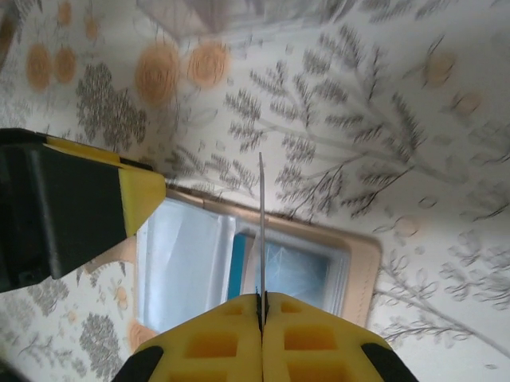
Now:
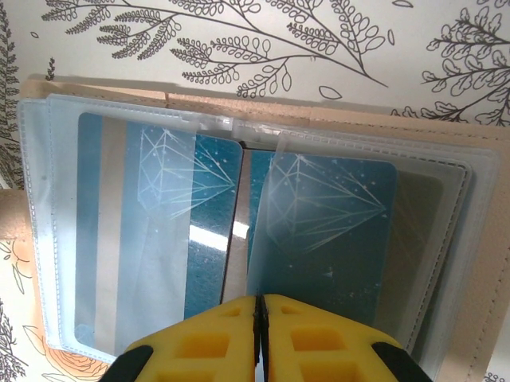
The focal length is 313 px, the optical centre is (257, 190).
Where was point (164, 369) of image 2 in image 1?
on the gripper
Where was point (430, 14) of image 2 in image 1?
[273, 168]
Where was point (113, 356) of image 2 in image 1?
hidden
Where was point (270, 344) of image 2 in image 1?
on the gripper
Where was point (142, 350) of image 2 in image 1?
on the gripper
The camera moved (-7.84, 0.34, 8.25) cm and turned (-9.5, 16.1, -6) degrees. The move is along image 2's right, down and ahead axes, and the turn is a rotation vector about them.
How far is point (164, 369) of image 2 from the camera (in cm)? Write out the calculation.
Match in image 1: it moves with the camera, so can't triangulate
Depth by eye ≈ 5.5 cm
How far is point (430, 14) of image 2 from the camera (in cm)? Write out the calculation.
Match in image 1: (273, 168)
Lens distortion: small
Without the rotation = (273, 168) rotated by (9.5, -16.1, 6) degrees = (188, 110)
Parallax in x = 188 − 430 = -242 px
Pixels from centre = 188 − 257 = -69 px
Depth = (focal length × move right − pixels from centre × move ahead) / parallax = (313 × (-7.84) − (-69) × 8.25) / (-242) = (-2453.92 − (-569.25)) / (-242) = -1884.67 / (-242) = 7.8 cm
